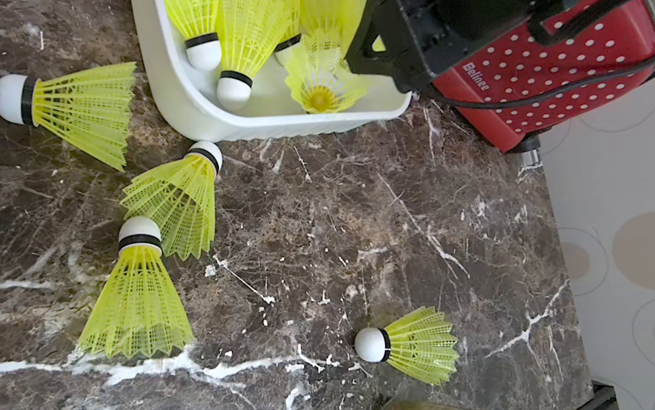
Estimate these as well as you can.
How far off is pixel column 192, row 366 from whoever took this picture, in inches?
10.8in, roughly.
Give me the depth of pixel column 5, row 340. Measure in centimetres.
That's 20.0cm.
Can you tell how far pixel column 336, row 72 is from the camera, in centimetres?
40.3cm or so.
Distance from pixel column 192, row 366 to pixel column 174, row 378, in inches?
About 0.6in.
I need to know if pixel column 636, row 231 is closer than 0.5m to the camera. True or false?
False
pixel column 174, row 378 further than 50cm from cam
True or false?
False
